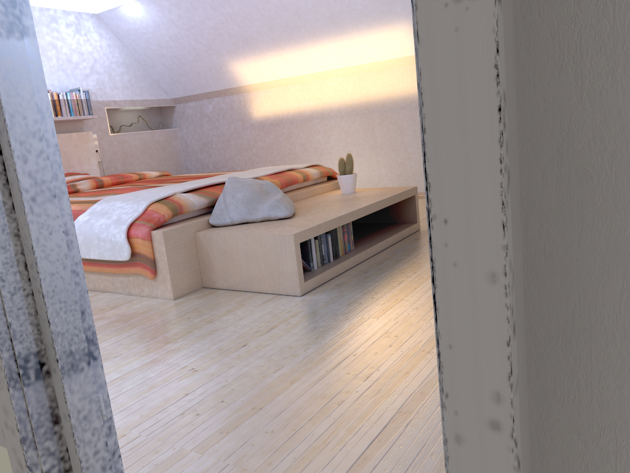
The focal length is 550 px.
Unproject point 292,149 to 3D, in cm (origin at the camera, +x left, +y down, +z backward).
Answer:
(24, -95, -593)

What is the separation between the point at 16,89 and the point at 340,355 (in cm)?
128

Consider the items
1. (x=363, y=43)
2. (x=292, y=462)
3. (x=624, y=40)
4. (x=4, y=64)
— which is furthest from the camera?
(x=363, y=43)

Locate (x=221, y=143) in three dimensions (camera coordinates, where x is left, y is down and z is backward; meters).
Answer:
(1.11, -1.10, -6.46)

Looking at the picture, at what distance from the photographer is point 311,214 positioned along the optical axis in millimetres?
3069

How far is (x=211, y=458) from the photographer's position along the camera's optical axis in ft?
4.47

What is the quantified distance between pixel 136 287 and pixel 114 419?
1.38 m

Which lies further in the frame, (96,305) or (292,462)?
(96,305)

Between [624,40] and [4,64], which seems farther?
[4,64]

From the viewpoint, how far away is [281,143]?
19.7ft

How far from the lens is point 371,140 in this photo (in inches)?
212

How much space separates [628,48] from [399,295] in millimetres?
1957

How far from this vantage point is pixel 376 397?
157 centimetres

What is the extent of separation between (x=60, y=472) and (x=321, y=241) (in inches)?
74.4

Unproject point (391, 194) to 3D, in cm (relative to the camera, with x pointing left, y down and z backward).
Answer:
(-49, -26, -347)

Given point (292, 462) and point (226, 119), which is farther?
point (226, 119)

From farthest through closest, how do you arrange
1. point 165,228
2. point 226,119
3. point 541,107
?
1. point 226,119
2. point 165,228
3. point 541,107

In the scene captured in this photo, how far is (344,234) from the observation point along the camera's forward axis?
3081mm

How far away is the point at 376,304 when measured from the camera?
2367mm

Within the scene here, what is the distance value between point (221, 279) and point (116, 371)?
3.13ft

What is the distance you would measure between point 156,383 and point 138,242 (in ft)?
3.61

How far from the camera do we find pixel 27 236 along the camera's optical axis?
41.8 inches

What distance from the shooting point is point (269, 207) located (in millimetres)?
2977
